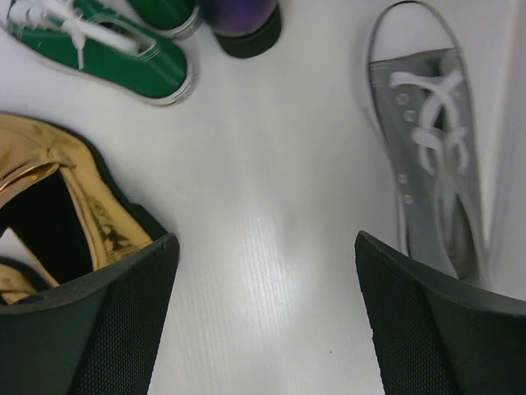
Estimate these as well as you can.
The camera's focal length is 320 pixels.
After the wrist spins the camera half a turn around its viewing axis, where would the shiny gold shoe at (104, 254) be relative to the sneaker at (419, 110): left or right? right
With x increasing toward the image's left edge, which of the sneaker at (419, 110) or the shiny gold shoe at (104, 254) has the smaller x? the sneaker
